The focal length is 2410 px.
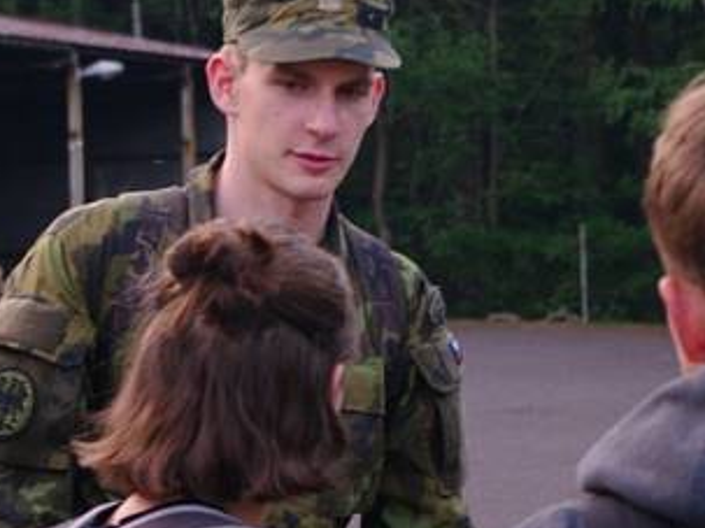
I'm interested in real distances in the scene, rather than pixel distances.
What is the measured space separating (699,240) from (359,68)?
6.74ft

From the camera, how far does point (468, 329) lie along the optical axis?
3727cm

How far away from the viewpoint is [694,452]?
2299mm

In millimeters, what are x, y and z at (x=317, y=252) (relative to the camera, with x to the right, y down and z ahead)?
(-48, -16, 3285)

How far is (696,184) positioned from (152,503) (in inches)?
40.1

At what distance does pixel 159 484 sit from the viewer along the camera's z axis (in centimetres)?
307

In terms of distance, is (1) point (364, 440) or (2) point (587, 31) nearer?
(1) point (364, 440)

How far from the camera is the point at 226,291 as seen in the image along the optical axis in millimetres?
3167

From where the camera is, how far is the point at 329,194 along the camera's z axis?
14.1 ft

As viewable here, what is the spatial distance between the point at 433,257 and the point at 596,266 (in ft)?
12.1

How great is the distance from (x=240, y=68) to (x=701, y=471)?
2278 mm

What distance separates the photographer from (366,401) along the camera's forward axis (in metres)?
4.17

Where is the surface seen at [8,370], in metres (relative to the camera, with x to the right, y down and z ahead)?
(-0.57, 0.18, 3.98)

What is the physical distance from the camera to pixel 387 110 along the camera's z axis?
48.9 meters

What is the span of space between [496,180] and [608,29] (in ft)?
15.6

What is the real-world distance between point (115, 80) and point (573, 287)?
32.2ft

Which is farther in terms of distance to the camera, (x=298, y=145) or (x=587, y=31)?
(x=587, y=31)

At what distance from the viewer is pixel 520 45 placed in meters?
51.0

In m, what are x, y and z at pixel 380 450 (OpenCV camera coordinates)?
(0.05, 0.33, 4.24)

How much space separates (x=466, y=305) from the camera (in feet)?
152
